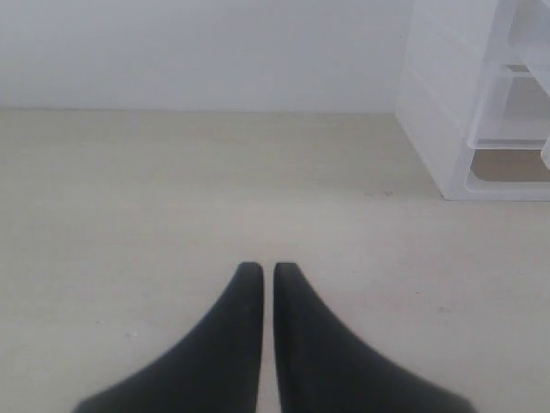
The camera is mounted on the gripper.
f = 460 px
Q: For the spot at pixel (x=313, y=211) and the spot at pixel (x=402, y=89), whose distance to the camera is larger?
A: spot at pixel (x=402, y=89)
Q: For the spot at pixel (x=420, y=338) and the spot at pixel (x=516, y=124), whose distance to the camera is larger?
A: spot at pixel (x=516, y=124)
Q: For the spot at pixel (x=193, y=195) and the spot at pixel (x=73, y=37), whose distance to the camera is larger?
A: spot at pixel (x=73, y=37)
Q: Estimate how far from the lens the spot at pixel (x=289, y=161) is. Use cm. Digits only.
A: 54.0
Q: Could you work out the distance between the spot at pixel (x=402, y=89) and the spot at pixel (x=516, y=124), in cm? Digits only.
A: 20.1
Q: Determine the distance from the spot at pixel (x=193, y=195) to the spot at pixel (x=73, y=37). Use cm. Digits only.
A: 28.3
